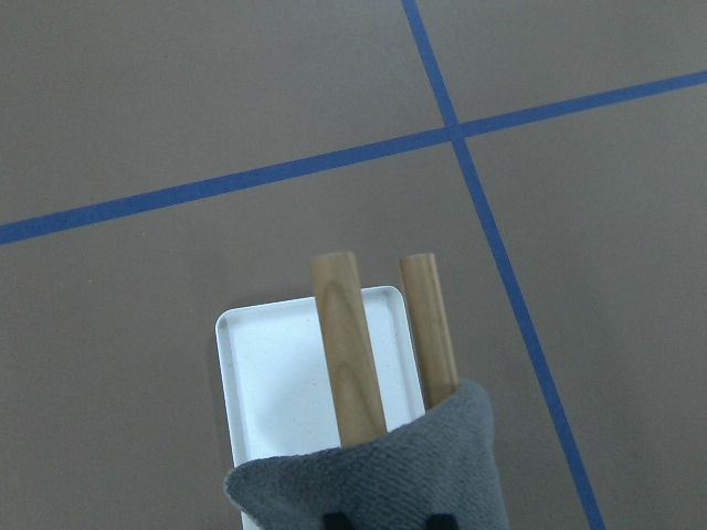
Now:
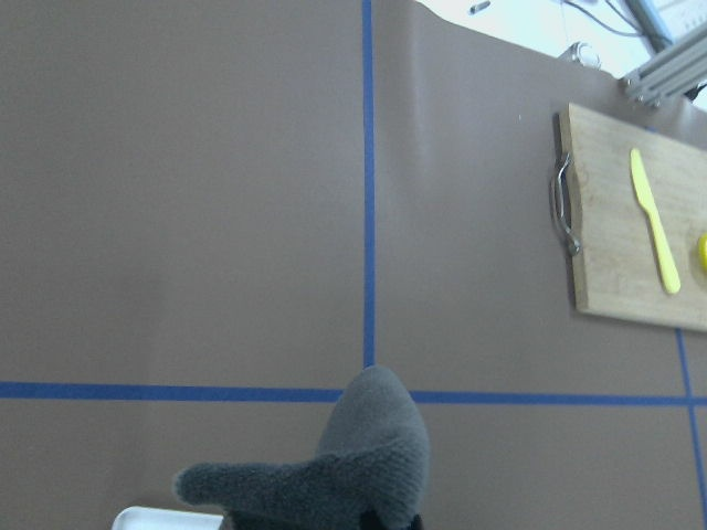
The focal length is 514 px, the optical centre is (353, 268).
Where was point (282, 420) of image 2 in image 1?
[362, 184]
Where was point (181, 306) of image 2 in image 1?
[194, 85]
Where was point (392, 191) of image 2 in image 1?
out of view
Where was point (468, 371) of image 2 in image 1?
[562, 77]
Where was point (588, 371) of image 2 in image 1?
[702, 44]
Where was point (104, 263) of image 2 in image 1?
[82, 59]
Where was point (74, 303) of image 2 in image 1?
[67, 113]
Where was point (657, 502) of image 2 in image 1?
out of view
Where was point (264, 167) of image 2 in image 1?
out of view
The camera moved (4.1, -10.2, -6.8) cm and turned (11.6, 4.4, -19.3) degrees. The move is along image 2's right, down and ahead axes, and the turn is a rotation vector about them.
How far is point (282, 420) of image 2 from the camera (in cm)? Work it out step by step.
In image 1: (362, 184)
Lens distortion: small
With the camera's turn undone = (362, 184) rotated by (-11.6, -4.4, 19.3) degrees = (333, 288)
Shift in y = 288 − 420 = -132 px
Pixels from centre = 288 − 268 = 20 px
Depth = (focal length × move down − pixels from centre × move ahead) ÷ shift = (514 × (-10.2) − 20 × (-6.8)) ÷ (-132) = (-5242.8 − (-136)) ÷ (-132) = -5106.8 ÷ (-132) = 38.7 cm
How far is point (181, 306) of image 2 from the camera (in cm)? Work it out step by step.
In image 1: (194, 85)
Lens distortion: small
With the camera's turn undone = (194, 85) rotated by (-11.6, -4.4, 19.3) degrees = (212, 145)
Shift in y = 145 − 306 = -161 px
Pixels from centre = 145 − 268 = -123 px
Depth = (focal length × move down − pixels from centre × move ahead) ÷ shift = (514 × (-10.2) − (-123) × (-6.8)) ÷ (-161) = (-5242.8 − 836.4) ÷ (-161) = -6079.2 ÷ (-161) = 37.8 cm
